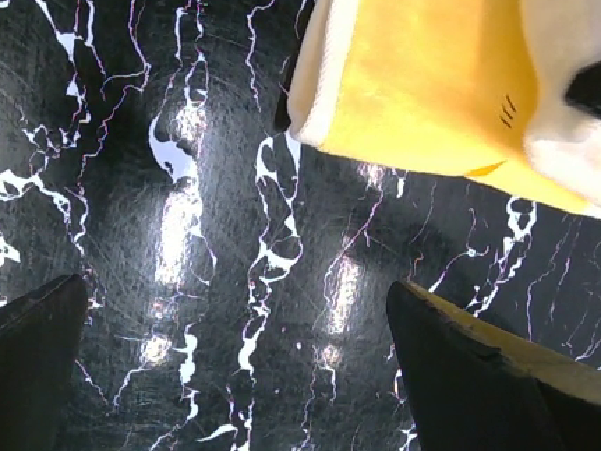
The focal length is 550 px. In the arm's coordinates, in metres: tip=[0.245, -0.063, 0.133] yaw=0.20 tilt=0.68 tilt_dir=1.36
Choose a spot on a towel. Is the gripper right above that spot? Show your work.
Towel: pixel (451, 35)
Going straight down, the gripper lands at: (160, 196)
Error right in the picture ≈ 0.145 m
Error up in the picture ≈ 0.078 m
Picture right, in the arm's axes = (cos(yaw), sin(yaw)) = (cos(0.20), sin(0.20)) = (0.980, 0.199)
Picture up, in the arm's axes = (-sin(yaw), cos(yaw)) = (-0.199, 0.980)
Move = error right × picture right + error up × picture up = 0.145 × (0.980, 0.199) + 0.078 × (-0.199, 0.980) = (0.127, 0.105) m
New position = tip + move = (0.245, -0.063) + (0.127, 0.105) = (0.372, 0.042) m
Distance to move = √(0.127² + 0.105²) = 0.165 m
Lined up (within 0.02 m)? 0.165 ≥ 0.02, so no
